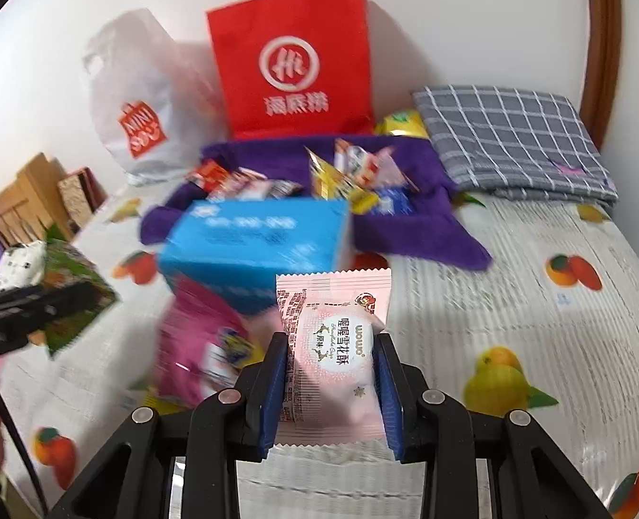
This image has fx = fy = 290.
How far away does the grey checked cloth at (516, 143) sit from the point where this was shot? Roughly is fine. 350 millimeters.
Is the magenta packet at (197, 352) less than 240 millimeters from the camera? Yes.
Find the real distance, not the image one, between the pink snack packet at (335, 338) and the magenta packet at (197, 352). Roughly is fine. 92 millimeters.
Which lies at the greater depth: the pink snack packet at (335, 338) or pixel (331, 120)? Pixel (331, 120).
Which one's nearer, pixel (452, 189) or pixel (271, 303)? Pixel (271, 303).
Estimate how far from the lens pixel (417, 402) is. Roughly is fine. 72 millimeters.
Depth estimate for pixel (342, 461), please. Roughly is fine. 146 millimeters.
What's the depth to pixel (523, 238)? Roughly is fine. 266 millimeters.
